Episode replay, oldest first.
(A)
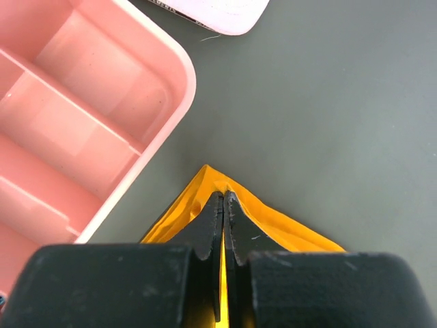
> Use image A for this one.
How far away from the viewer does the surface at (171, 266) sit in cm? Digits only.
3.3
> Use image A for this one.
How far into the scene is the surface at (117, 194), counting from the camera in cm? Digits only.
15.3
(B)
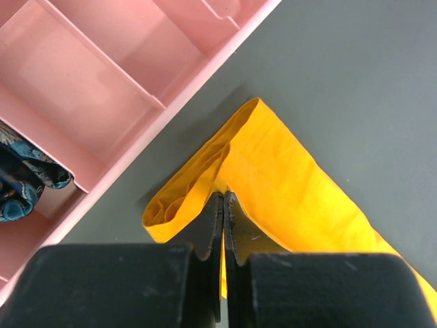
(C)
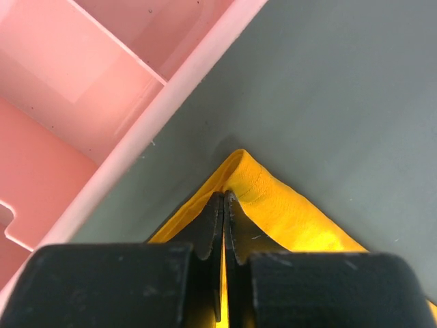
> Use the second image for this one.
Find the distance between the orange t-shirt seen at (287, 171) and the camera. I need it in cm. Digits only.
23.0
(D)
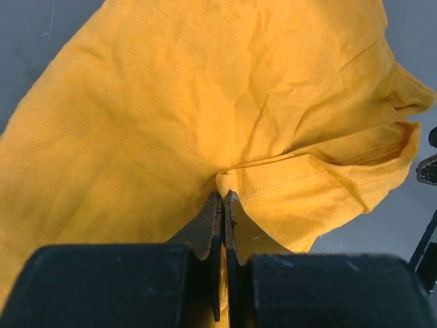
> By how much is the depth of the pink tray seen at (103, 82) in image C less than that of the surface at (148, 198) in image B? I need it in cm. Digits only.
8.9
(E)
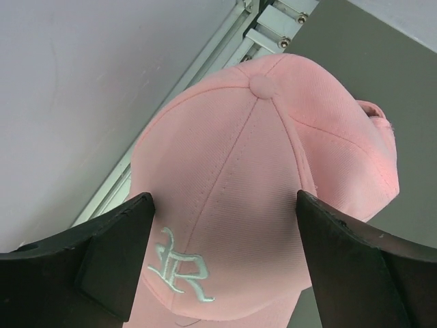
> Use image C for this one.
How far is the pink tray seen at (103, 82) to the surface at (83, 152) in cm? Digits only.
3.8
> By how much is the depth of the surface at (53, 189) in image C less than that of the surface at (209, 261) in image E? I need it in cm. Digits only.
3.8
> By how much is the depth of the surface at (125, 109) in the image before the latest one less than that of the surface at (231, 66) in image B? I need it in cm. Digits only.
10.1
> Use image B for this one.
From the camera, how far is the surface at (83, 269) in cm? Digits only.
3.3
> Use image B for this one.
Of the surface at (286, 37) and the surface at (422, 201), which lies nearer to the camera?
surface at (286, 37)
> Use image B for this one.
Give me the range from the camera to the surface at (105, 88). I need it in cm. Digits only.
20.0
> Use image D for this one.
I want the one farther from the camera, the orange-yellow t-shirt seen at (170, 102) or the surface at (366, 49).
surface at (366, 49)
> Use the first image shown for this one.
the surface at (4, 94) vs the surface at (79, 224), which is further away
surface at (4, 94)
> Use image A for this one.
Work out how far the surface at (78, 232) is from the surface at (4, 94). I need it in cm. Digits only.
13.8
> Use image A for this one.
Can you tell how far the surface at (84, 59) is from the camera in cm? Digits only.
21.6
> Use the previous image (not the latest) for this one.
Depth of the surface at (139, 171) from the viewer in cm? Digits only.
13.0
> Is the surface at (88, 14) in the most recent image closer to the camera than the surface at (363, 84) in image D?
yes
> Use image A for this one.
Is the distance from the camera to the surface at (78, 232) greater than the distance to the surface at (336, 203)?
no
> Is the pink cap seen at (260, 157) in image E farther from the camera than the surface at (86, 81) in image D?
yes
